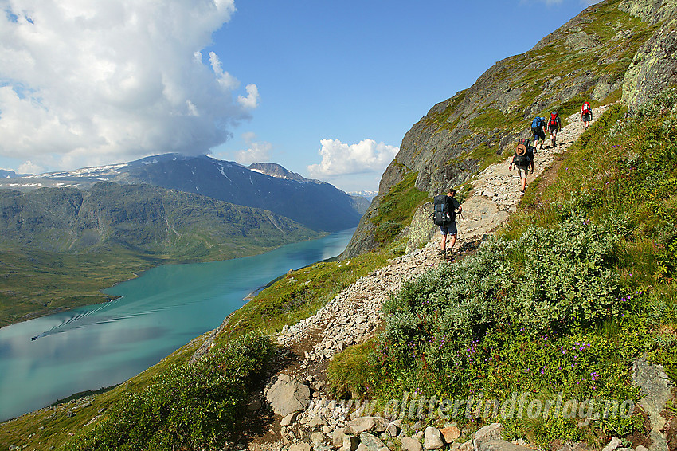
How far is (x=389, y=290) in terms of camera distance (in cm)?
1331

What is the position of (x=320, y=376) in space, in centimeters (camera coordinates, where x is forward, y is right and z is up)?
(967, -55, -464)

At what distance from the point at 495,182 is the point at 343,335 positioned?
14468 mm

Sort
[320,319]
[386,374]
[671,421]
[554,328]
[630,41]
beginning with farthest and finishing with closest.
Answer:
[630,41] → [320,319] → [386,374] → [554,328] → [671,421]

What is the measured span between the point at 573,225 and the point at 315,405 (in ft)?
25.8

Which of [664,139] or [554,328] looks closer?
[554,328]

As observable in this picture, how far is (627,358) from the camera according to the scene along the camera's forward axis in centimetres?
511

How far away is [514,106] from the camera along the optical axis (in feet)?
198

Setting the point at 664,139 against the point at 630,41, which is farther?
the point at 630,41

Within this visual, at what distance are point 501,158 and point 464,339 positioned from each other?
24129mm

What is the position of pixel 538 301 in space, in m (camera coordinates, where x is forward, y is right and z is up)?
(6.49, 4.13, -1.57)

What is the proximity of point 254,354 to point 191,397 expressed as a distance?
2254 mm

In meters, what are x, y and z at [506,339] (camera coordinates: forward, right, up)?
(6.45, 3.44, -2.33)

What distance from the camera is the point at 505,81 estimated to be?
79.9 m

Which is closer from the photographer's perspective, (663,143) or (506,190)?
(663,143)

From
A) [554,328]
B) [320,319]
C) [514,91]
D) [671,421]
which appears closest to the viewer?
[671,421]

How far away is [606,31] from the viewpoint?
79.8m

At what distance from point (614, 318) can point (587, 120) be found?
84.9ft

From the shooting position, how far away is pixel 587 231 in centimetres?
701

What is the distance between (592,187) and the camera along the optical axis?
923 cm

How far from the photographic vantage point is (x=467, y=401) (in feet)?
20.9

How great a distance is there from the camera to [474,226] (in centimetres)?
1539

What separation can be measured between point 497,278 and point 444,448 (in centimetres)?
376
